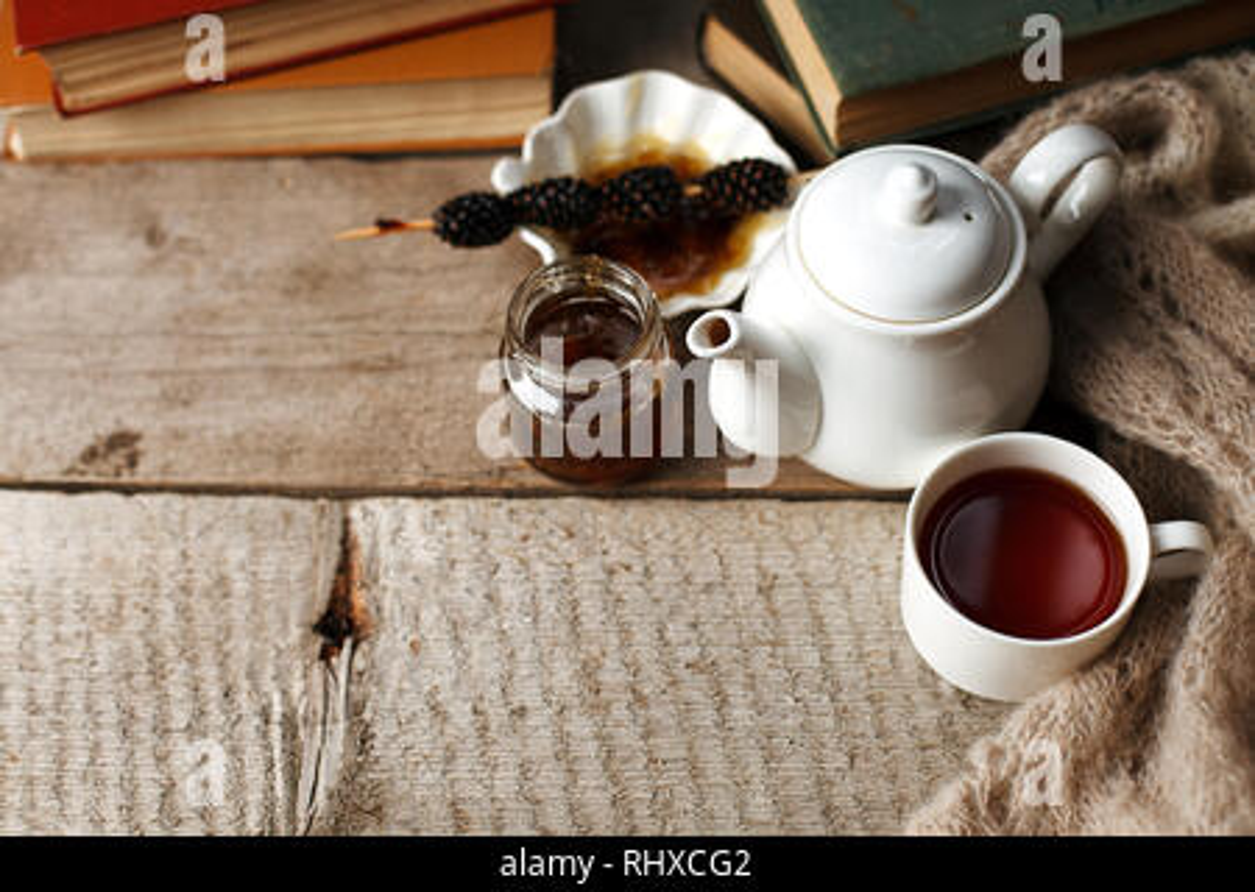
[request] Depth of the point at (483, 37) from the viewer, in centimeters?
[reply] approximately 86 centimeters
[request] Depth of the white teacup from the viewer, in centimeters?
[reply] approximately 69 centimeters
[request] Depth of the white teapot from the viewer, in centimeters?
[reply] approximately 67 centimeters
[request] Depth of the glass jam jar at (587, 372) from the viewer, in centimeters?
[reply] approximately 75 centimeters
